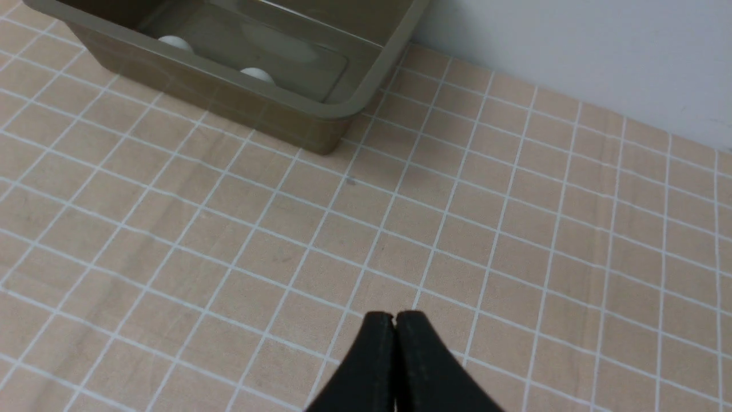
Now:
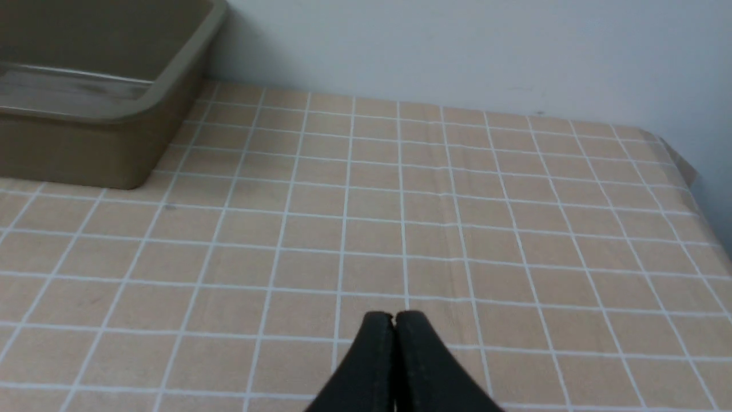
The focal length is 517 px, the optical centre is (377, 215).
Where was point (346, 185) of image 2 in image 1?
[507, 194]
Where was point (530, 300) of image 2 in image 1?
[653, 372]
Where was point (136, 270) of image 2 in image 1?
[319, 239]
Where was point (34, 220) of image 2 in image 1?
[244, 167]
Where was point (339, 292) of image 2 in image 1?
[478, 309]
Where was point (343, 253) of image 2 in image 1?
[489, 269]
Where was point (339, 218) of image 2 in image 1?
[493, 231]
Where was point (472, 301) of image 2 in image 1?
[596, 356]
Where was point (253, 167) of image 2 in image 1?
[426, 153]
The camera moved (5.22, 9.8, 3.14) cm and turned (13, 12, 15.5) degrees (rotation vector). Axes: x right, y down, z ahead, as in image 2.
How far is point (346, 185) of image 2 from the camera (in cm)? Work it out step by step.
In image 1: (507, 194)
Lens distortion: small
Corrected for the turn = (507, 194) rotated by (-13, -12, -15.5) degrees = (403, 291)
Shift in y = 291 - 185 = 106 px
Pixels from centre = 291 - 215 = 76 px
Depth = (focal length * move down - pixels from centre * move ahead) / shift = (517 * 9.8 - 76 * 3.14) / 106 = (5066.6 - 238.64) / 106 = 4827.96 / 106 = 45.5 cm
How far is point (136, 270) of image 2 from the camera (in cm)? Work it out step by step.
In image 1: (319, 239)
Lens distortion: small
Corrected for the turn = (319, 239) rotated by (-13, -12, -15.5) degrees = (227, 395)
Shift in y = 395 - 270 = 125 px
Pixels from centre = 395 - 215 = 180 px
Depth = (focal length * move down - pixels from centre * move ahead) / shift = (517 * 9.8 - 180 * 3.14) / 125 = (5066.6 - 565.2) / 125 = 4501.4 / 125 = 36.0 cm
